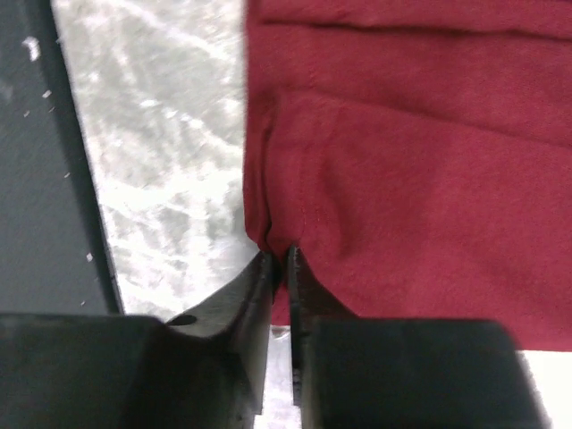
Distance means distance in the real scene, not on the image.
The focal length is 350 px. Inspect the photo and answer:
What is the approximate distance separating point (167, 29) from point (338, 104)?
0.195ft

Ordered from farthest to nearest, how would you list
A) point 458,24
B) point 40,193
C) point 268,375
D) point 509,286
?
point 268,375
point 509,286
point 40,193
point 458,24

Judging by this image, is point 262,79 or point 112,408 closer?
point 112,408

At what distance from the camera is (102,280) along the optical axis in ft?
0.503

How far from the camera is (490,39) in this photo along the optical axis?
0.372 feet

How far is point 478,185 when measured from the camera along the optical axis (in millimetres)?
137

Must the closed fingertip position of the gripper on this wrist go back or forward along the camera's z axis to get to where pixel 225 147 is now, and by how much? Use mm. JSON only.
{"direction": "back", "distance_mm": 22}

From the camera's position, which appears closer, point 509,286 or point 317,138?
point 317,138

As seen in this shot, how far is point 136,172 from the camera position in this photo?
0.131 meters

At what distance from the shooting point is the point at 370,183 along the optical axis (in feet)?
0.441

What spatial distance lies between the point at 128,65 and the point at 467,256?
150 mm

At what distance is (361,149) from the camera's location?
5.09 inches

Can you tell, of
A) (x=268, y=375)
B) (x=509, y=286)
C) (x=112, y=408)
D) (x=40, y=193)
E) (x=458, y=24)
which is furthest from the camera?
(x=268, y=375)

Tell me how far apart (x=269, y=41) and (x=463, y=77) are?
66 mm

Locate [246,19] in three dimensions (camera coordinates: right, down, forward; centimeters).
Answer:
(-1.5, -6.0, 10.7)

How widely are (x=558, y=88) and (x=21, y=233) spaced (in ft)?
0.682

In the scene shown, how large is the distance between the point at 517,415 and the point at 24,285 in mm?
182

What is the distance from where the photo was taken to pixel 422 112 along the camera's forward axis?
0.406 ft

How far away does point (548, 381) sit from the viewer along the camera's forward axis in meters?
0.206

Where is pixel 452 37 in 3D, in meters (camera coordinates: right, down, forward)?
(0.052, -0.057, 0.113)

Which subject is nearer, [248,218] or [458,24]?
[458,24]

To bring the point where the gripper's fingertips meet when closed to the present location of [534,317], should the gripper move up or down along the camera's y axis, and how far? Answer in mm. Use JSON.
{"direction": "down", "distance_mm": 32}

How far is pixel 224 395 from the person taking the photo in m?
0.061

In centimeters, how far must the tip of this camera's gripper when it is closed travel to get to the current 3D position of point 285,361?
7.0

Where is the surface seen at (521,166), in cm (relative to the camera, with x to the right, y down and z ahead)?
(8.8, -1.8, 13.4)

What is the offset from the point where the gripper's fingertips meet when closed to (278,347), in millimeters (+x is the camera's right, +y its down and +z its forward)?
(-2, 50, 30)

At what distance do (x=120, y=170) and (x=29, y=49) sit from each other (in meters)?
0.045
